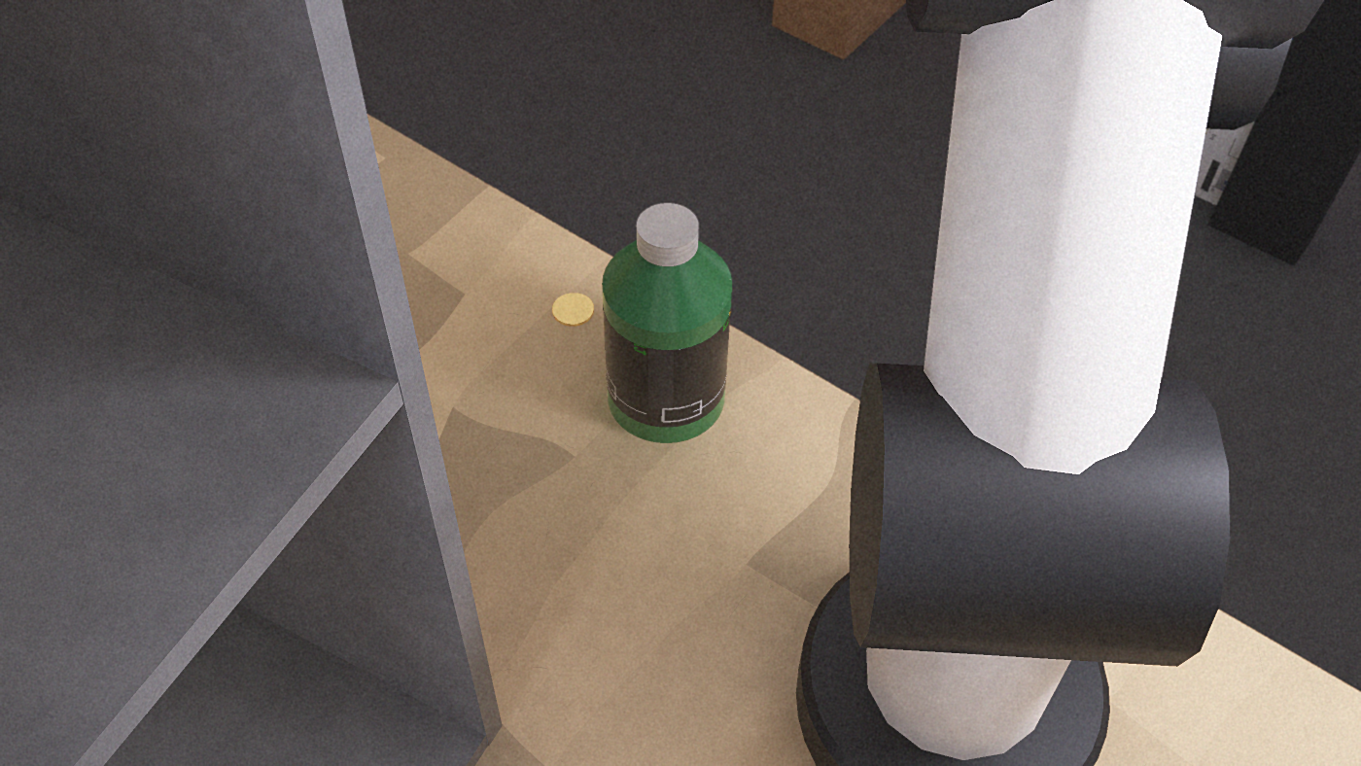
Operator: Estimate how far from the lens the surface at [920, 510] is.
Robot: About 455mm
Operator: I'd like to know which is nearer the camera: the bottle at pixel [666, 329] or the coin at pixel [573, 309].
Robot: The bottle
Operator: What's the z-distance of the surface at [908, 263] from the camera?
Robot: About 1739mm
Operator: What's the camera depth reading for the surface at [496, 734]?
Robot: About 631mm
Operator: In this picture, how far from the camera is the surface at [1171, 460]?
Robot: About 459mm
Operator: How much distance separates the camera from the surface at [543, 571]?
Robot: About 686mm
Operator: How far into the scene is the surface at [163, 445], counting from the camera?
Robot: About 395mm
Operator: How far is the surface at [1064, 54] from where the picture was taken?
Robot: About 412mm
